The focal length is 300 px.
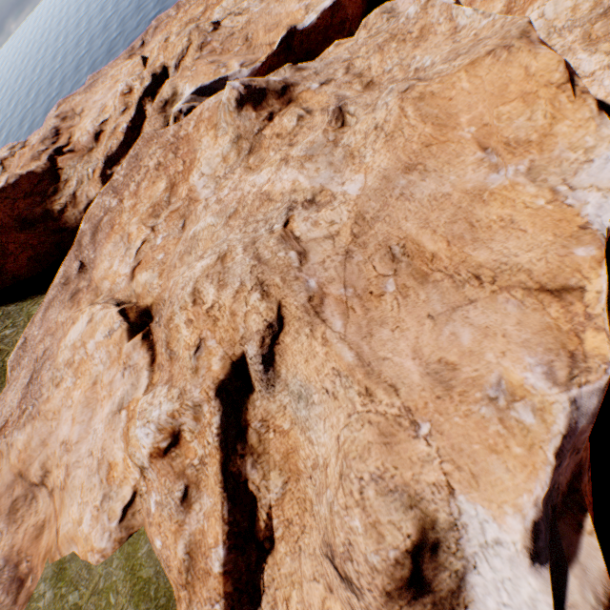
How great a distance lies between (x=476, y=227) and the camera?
1284cm

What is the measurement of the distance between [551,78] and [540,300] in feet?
31.9

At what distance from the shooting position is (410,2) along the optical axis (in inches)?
941

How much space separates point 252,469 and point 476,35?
991 inches

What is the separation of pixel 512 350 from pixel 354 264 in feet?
23.2

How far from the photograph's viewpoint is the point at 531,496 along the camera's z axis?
809cm

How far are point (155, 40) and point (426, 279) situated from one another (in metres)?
65.9

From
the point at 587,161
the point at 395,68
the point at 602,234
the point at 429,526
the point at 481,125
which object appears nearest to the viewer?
the point at 429,526

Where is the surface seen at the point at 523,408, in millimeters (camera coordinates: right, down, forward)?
(6567, 3105, 9156)

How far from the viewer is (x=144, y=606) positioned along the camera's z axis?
1269 centimetres

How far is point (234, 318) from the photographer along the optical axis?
14.5m

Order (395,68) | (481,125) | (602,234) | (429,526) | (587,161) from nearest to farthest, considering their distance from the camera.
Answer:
1. (429,526)
2. (602,234)
3. (587,161)
4. (481,125)
5. (395,68)

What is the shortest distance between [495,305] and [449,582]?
8901mm

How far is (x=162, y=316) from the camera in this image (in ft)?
62.9

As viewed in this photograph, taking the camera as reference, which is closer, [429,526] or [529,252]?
[429,526]

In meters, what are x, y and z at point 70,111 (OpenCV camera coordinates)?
(-34.59, -28.42, 44.91)

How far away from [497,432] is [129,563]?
53.9ft

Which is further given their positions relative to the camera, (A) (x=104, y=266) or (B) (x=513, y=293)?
(A) (x=104, y=266)

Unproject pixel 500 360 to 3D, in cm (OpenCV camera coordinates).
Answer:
(643, 183, 1001)

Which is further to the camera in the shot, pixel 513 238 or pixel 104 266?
pixel 104 266

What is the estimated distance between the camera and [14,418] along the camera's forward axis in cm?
1942

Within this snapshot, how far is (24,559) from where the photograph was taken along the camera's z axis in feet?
49.8

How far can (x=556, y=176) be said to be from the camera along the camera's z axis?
12.1 meters
